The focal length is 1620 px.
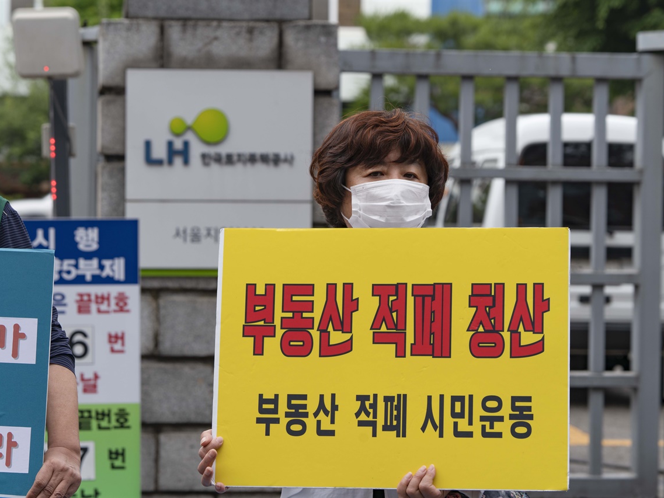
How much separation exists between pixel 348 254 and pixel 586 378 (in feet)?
16.3

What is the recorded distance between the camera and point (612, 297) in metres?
14.6

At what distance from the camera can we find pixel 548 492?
8973mm

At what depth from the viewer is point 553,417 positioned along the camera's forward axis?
3649 mm

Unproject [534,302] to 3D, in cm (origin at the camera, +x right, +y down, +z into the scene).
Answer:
(47, 12, 376)

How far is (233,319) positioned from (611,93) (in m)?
21.6

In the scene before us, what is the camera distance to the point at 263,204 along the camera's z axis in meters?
8.22

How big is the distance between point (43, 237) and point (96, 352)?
0.54m

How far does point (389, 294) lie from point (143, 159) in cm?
449

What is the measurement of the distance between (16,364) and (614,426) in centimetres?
1089

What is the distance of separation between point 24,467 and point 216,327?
0.54m

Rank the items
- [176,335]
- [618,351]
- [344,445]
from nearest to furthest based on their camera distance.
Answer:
[344,445] < [176,335] < [618,351]

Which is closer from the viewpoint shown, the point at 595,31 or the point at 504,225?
the point at 504,225

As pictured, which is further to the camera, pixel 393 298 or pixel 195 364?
pixel 195 364

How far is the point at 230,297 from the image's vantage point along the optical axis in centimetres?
382

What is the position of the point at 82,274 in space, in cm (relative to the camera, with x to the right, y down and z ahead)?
(-100, 10, 648)

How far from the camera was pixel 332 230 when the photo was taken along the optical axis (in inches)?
151

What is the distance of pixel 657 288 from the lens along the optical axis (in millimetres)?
8689

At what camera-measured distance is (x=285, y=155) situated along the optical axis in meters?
8.20

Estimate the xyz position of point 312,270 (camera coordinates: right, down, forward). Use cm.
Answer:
(-5, 5, 385)

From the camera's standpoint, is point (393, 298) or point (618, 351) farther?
point (618, 351)

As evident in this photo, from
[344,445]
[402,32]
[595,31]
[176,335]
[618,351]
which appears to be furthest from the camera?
[402,32]

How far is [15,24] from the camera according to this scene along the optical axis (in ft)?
23.9
